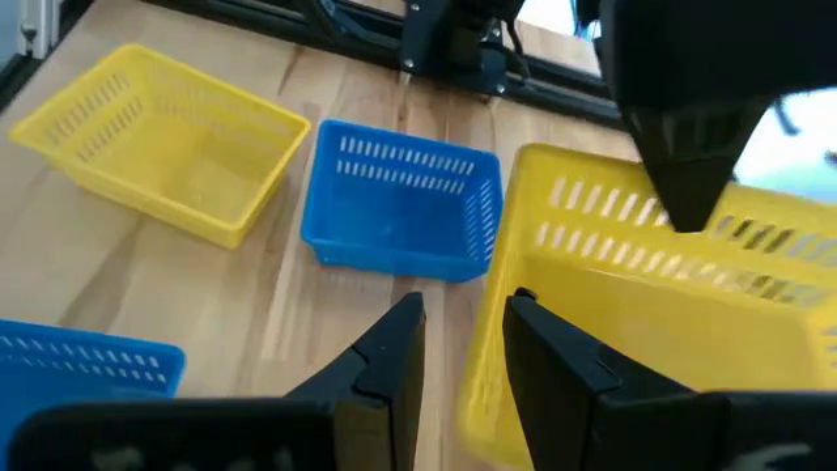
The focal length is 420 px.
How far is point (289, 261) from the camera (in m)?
0.33
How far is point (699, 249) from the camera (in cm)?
18.6
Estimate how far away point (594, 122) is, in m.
0.55
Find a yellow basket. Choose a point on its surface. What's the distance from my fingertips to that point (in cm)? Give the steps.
Where the fingertips would meet: pixel (465, 309), depth ≈ 10.9 cm
Yellow basket: pixel (161, 138), depth ≈ 34.9 cm
Ahead = object depth - fingertip depth = 34.9 - 10.9 = 24.0 cm
Right of the fingertips ≈ -22.9 cm
Down from the fingertips ≈ -10.1 cm
Total distance = √(ahead² + right² + down²) = √(24.0² + (-22.9)² + (-10.1)²) = 34.7 cm
